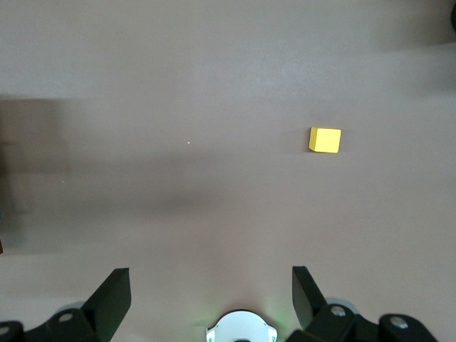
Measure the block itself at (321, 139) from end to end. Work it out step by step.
True size: about 5.9 cm
Edges: (310, 138), (339, 141)
Size in the image = sqrt((339 - 310)^2 + (141 - 138)^2) = 29 px
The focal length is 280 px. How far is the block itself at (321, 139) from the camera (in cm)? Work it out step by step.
Depth = focal length * true size / size in the image = 280 * 5.9 / 29 = 57.0 cm
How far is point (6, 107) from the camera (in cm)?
61.1
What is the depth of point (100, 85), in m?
0.598
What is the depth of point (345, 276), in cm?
69.8
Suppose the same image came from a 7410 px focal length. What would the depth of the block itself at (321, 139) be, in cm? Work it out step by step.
Depth = focal length * true size / size in the image = 7410 * 5.9 / 29 = 1507.6 cm
